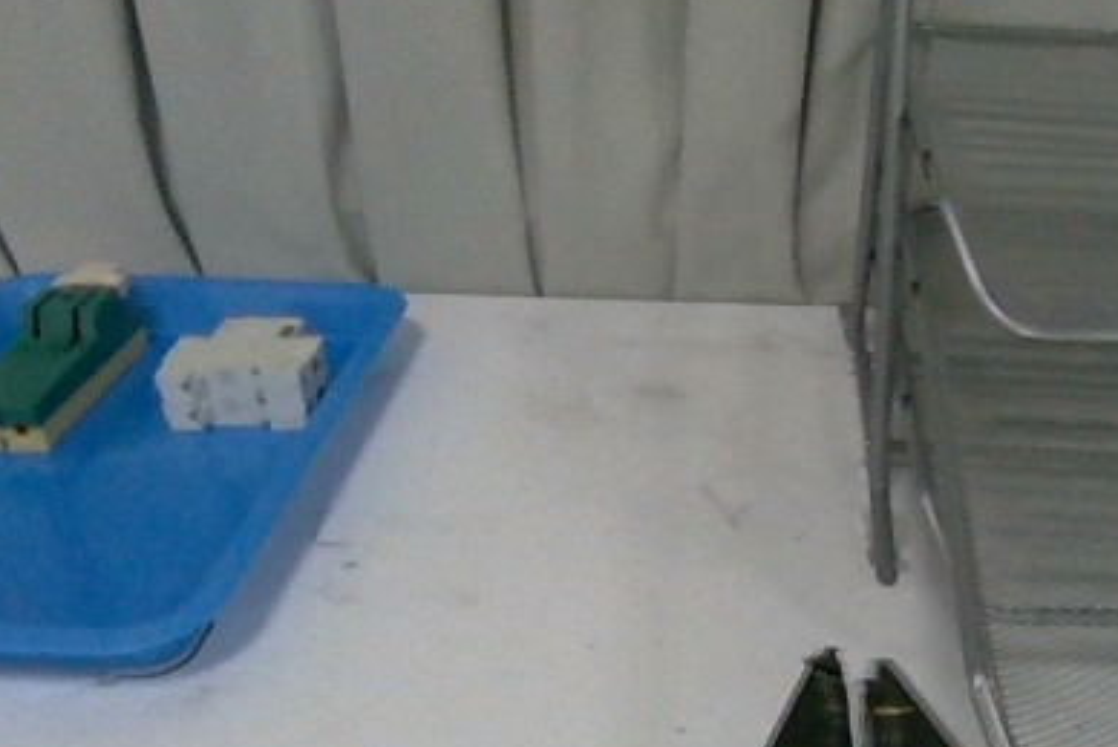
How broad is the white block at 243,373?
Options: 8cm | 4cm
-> 8cm
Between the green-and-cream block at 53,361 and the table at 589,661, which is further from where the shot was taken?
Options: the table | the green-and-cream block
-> the green-and-cream block
